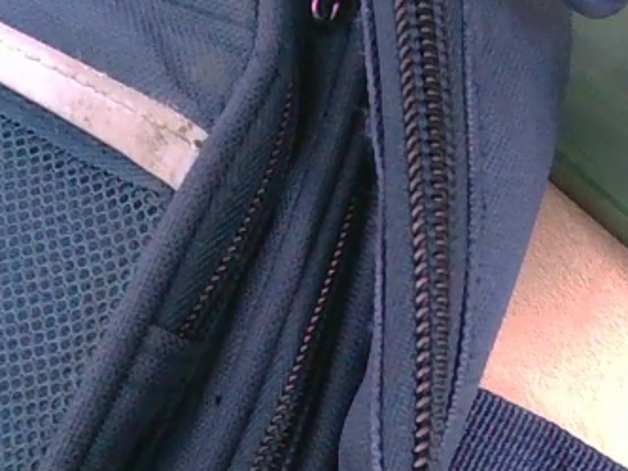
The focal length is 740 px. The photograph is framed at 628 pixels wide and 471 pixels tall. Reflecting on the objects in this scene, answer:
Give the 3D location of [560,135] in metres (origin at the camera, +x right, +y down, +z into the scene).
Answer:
(0.052, -0.021, 0.154)

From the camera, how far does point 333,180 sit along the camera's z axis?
0.14 metres

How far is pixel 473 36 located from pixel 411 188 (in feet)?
0.09

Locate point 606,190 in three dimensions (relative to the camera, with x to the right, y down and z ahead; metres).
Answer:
(0.060, -0.009, 0.147)

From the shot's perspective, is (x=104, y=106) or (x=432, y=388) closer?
(x=432, y=388)

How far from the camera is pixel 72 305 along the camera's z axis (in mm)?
130

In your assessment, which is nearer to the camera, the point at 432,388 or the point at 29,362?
the point at 432,388

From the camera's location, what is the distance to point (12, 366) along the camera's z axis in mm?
129

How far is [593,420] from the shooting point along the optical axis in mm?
147

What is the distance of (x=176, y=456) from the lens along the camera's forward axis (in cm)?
13.0

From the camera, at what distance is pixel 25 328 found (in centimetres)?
13.2

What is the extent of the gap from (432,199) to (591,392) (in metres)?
0.09

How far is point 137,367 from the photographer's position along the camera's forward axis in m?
0.13

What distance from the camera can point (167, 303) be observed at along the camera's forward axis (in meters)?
0.13

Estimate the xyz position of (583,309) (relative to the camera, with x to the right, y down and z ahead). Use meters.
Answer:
(0.059, 0.016, 0.156)

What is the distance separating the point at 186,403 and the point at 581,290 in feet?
0.28

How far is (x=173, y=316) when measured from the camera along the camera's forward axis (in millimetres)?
128

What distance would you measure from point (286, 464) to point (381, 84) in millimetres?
73

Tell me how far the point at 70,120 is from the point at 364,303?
0.206ft

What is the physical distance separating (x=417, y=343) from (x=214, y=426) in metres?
0.06

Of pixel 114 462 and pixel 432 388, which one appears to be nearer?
pixel 432 388
